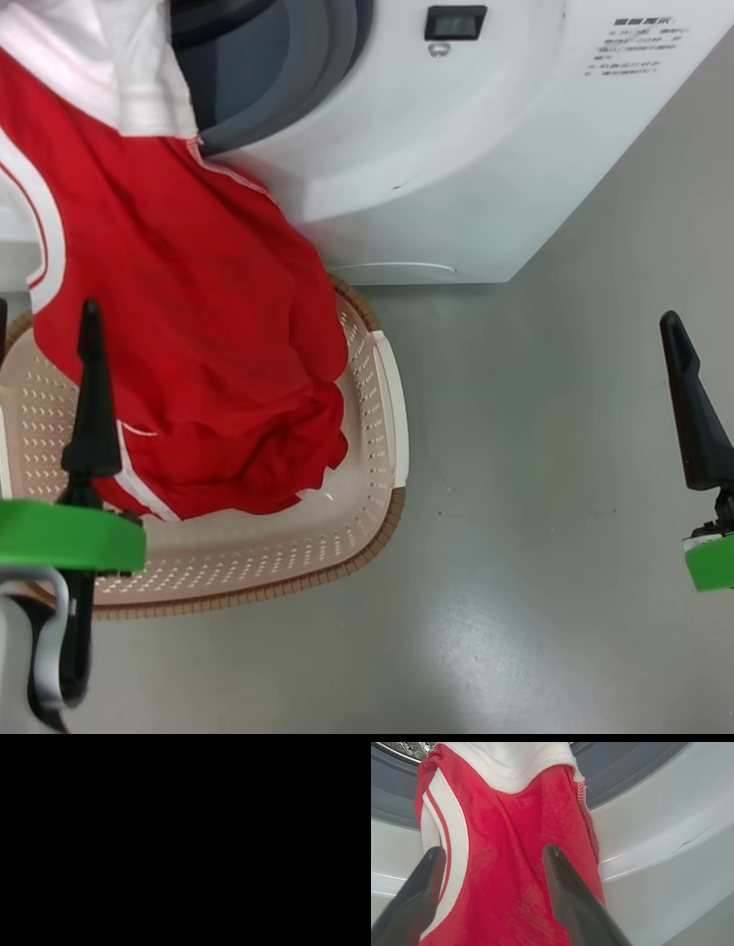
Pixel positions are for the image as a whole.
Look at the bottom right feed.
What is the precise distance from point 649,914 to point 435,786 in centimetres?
28.0

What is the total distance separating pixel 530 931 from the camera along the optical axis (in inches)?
7.57

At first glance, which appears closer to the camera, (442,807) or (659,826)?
(442,807)

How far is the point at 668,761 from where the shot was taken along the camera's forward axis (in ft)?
0.625

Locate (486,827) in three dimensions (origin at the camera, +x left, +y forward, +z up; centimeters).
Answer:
(4.7, 17.9, 1.1)

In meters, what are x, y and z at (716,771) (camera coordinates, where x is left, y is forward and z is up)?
(-0.117, 0.204, 0.053)

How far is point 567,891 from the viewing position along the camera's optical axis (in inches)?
3.35

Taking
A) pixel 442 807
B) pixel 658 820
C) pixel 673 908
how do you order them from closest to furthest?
pixel 442 807 → pixel 658 820 → pixel 673 908

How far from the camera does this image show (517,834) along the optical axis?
0.613ft

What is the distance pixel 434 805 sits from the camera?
16.9 cm

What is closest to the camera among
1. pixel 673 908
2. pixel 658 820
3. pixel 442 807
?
pixel 442 807

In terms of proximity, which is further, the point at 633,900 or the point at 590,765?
the point at 633,900

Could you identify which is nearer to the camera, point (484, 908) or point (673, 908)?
point (484, 908)

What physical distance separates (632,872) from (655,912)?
10.0 centimetres

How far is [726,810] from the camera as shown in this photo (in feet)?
0.732

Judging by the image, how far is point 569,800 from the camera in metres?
0.175

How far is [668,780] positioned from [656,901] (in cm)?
15.2

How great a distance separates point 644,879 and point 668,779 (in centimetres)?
10.2

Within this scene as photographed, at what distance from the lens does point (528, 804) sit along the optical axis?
18.6 centimetres

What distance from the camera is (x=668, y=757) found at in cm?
18.6

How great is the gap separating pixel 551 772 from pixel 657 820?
0.109 m

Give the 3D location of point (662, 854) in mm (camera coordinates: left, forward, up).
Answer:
(-93, 247, -8)

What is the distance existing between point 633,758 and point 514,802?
0.285 feet
